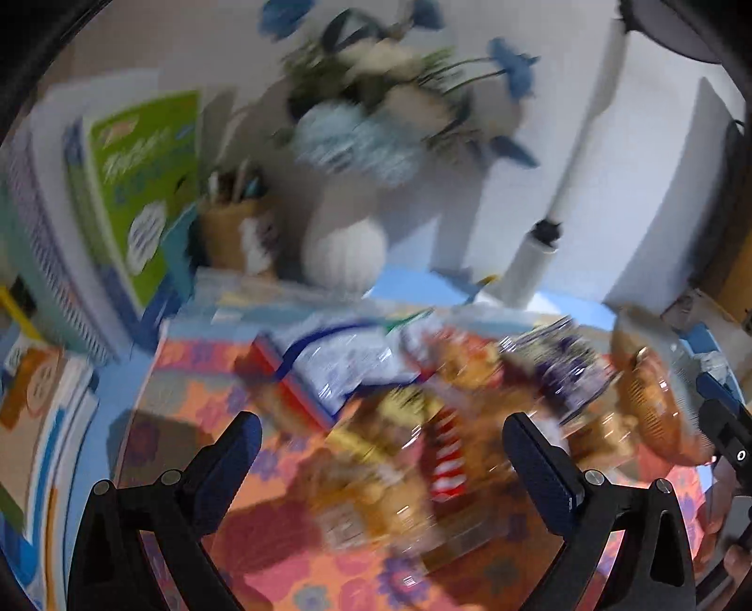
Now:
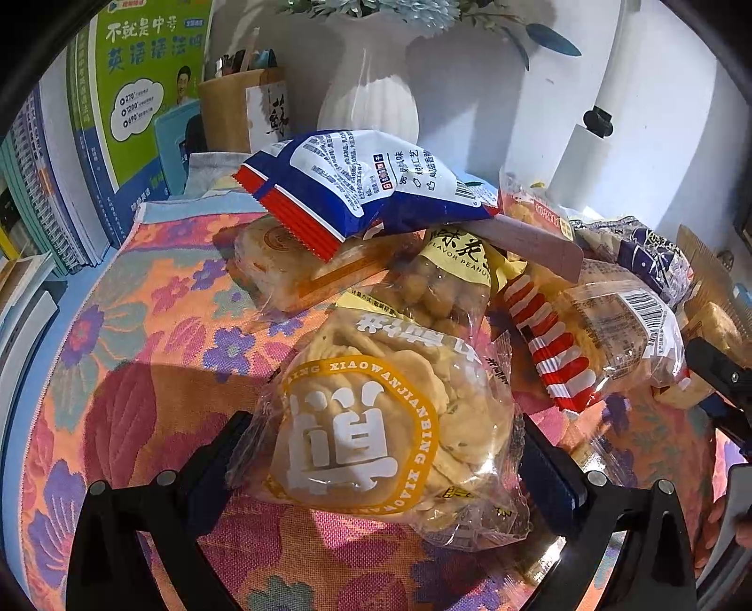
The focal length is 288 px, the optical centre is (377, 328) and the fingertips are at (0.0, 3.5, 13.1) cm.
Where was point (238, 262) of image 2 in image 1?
[260, 398]
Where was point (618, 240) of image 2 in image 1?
[534, 364]
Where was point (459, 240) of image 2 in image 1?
[404, 392]
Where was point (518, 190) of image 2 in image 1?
[457, 332]
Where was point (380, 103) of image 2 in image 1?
[354, 245]
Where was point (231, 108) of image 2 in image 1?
[230, 238]
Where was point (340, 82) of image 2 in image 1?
[320, 226]
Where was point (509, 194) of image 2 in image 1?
[445, 337]
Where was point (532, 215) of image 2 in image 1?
[462, 353]
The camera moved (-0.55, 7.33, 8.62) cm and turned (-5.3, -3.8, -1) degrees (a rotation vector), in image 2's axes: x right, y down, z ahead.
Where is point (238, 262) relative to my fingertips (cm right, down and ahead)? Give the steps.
In image 1: (260, 398)
Lens distortion: too large to triangulate
Depth by eye ≈ 13.7 cm
Right of the camera ≈ -7.3 cm
Down from the camera ≈ -3.5 cm
Offset = (right, down, depth) − fingertips = (-7.3, -3.5, 13.7) − (0.0, 3.5, 13.1) = (-7.3, -7.0, 0.6) cm
If I closed now, would that point be between the fingertips? no
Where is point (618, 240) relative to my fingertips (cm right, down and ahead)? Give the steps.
In image 1: (534, 364)
Lens distortion: too large to triangulate
Depth by eye ≈ 14.4 cm
Right of the camera ≈ 17.1 cm
Down from the camera ≈ -6.3 cm
Offset = (right, down, depth) − fingertips = (17.1, -6.3, 14.4) − (0.0, 3.5, 13.1) = (17.1, -9.8, 1.3) cm
If I closed now, would that point be between the fingertips? no
